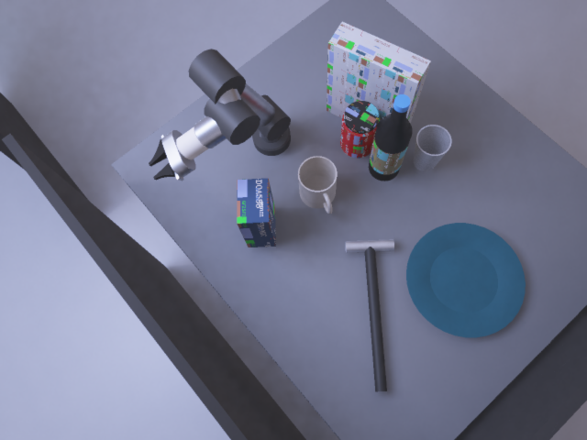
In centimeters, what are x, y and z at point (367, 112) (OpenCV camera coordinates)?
(16.6, -24.3, 117.7)

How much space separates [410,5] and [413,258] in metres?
1.685

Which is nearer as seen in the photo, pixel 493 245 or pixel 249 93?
pixel 249 93

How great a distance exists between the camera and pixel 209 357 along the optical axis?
117.3 cm

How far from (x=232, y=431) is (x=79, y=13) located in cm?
234.0

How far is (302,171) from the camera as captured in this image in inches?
47.56

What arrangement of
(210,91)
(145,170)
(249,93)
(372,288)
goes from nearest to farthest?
(210,91), (249,93), (372,288), (145,170)

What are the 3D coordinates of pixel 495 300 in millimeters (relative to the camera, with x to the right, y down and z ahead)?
(449, 178, 1159)

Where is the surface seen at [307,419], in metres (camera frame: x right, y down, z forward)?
(0.051, 0.718, 1.879)

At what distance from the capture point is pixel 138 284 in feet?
3.409

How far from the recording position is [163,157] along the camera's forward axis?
1037 millimetres

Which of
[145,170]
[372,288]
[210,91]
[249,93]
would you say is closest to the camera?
[210,91]

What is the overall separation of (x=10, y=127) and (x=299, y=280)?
1.176 metres

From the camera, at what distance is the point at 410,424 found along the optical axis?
109.0 centimetres

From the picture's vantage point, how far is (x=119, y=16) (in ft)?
8.196

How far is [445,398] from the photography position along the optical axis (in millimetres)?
1104

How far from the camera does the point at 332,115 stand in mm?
1334

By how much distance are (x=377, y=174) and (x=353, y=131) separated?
133 millimetres

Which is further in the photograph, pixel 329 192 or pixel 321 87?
pixel 321 87

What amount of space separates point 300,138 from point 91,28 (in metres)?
1.678

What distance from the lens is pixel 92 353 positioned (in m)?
1.991

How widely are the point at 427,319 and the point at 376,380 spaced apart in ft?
0.575

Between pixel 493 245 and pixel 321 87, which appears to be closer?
pixel 493 245
